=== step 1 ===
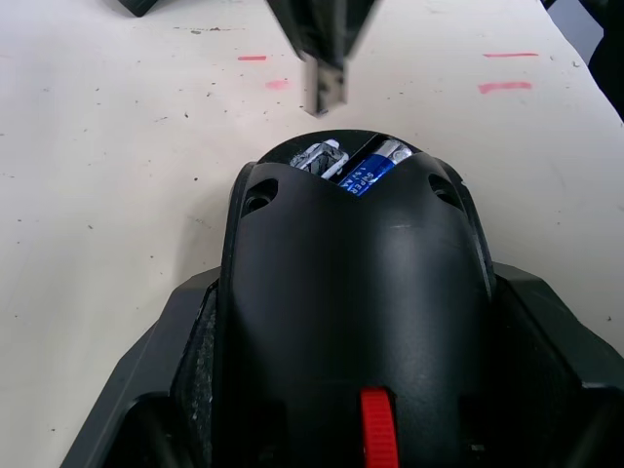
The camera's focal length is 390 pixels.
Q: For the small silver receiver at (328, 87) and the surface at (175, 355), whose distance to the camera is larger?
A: The small silver receiver at (328, 87)
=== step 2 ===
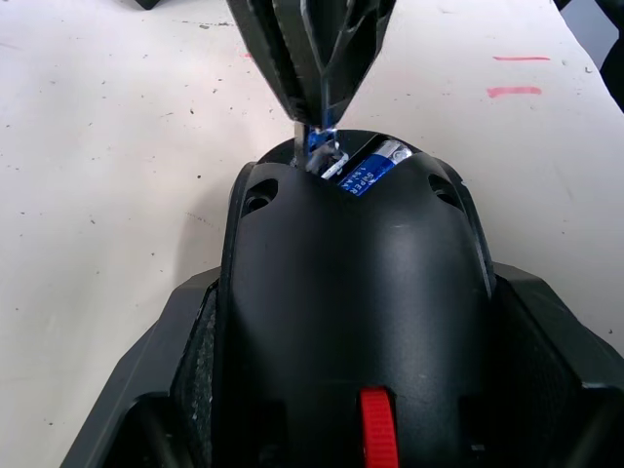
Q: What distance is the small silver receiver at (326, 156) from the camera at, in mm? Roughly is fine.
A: About 94mm
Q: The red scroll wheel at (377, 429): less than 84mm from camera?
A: Yes
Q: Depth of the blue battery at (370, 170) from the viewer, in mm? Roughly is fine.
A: About 94mm
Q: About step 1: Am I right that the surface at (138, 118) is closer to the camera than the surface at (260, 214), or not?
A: No
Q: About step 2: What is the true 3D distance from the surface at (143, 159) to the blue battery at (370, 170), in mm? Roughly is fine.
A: About 76mm
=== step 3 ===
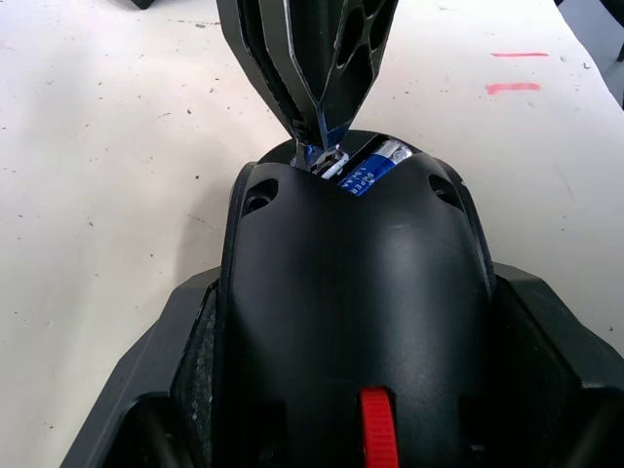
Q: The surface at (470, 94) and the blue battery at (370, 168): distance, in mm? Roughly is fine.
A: About 79mm
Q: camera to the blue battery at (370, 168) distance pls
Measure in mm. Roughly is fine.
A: About 91mm
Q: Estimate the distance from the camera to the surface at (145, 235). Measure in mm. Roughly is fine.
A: About 110mm
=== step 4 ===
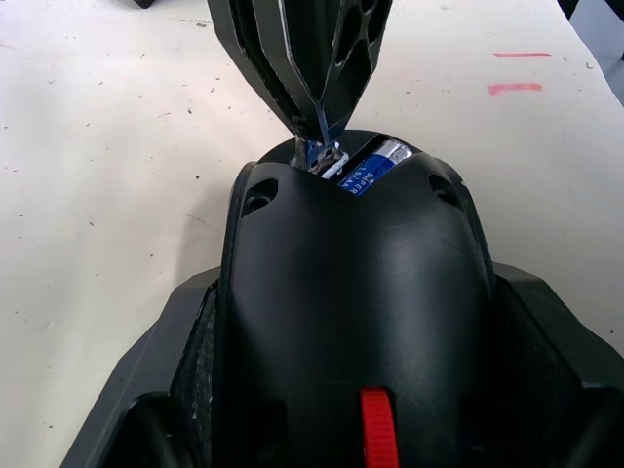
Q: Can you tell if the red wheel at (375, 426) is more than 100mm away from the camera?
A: No
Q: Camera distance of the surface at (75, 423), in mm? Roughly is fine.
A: About 84mm
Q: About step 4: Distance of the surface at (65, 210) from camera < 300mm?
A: Yes
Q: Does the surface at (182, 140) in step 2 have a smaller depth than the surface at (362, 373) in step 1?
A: No
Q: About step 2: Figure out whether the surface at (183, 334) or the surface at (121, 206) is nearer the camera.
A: The surface at (183, 334)
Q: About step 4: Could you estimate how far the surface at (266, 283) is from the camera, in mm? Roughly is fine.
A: About 74mm
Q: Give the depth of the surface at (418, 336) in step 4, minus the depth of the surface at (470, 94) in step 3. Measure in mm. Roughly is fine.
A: -72mm
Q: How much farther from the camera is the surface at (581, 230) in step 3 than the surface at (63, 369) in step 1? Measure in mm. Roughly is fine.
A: 21mm
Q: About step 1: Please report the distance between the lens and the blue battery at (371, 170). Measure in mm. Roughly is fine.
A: About 98mm
